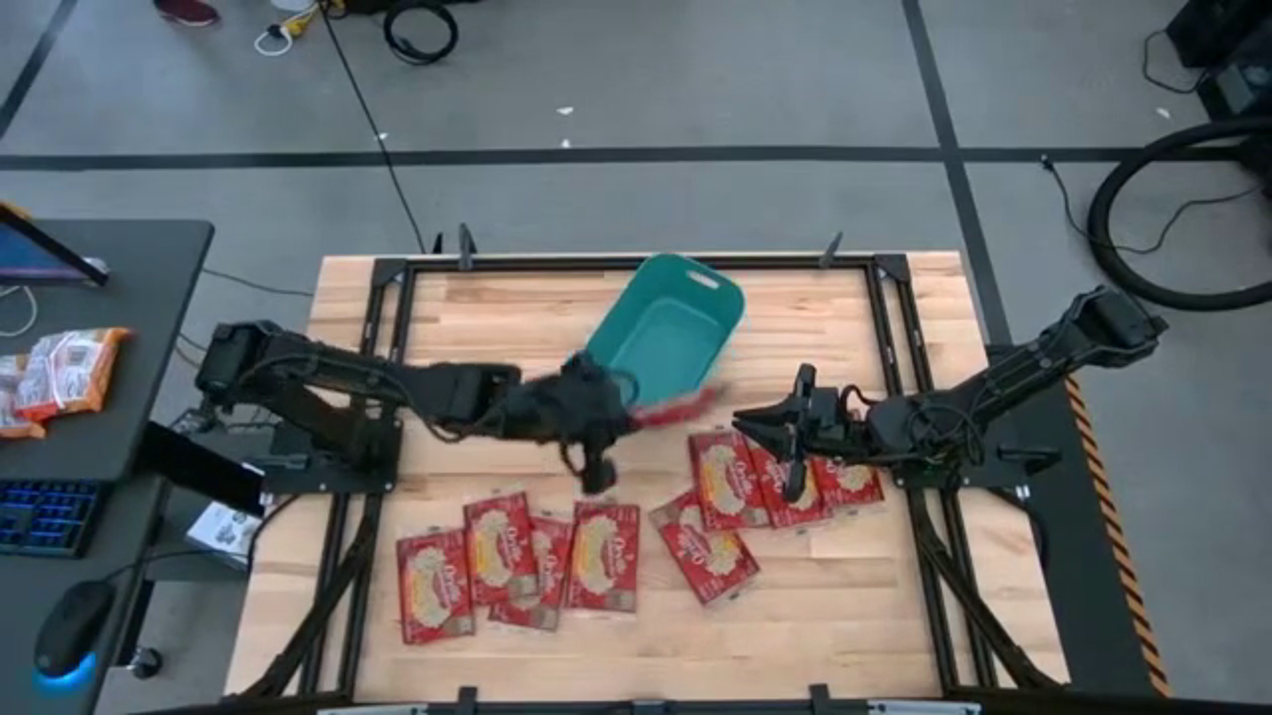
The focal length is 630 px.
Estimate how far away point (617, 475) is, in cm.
74.9
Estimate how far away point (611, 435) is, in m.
0.784
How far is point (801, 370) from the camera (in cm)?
83.2
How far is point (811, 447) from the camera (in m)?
0.792
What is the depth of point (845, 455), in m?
0.787
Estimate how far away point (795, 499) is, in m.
0.768
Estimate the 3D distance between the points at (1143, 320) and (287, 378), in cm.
94.4
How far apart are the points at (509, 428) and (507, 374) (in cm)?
6.1
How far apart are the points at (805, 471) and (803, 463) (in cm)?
1.0
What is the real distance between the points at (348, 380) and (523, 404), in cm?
18.2
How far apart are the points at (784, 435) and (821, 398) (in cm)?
6.9
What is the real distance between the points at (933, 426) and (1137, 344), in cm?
23.6
